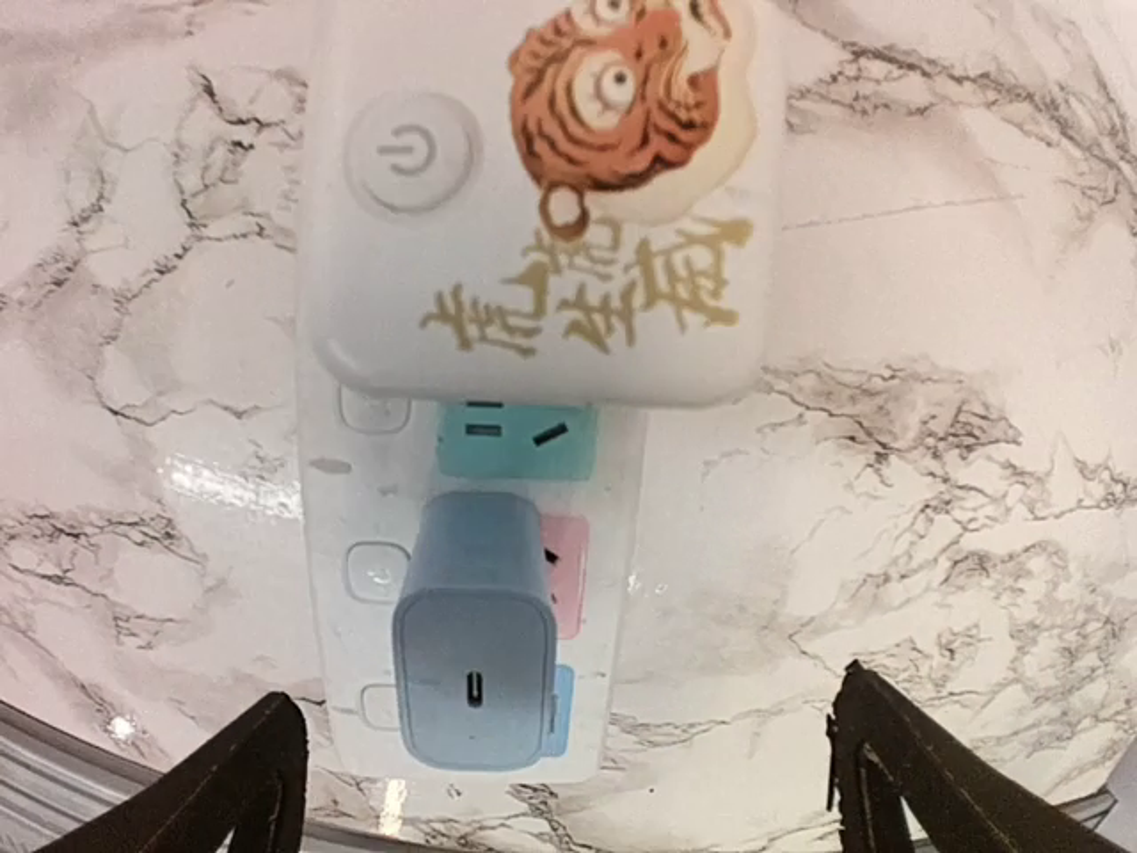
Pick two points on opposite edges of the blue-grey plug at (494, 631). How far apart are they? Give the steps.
Real span: about 2.7 cm
Opposite edges: (393, 631), (555, 631)
Span in the image = 555 - 393 = 162 px
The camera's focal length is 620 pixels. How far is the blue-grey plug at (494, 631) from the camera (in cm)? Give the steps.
Depth = focal length * real span / span in the image = 620 * 2.7 / 162 = 10.3 cm
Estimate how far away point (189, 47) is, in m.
0.127
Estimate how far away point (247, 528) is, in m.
0.163
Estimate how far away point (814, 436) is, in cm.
17.0
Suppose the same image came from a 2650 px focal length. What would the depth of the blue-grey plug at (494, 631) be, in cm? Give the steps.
Depth = focal length * real span / span in the image = 2650 * 2.7 / 162 = 44.2 cm
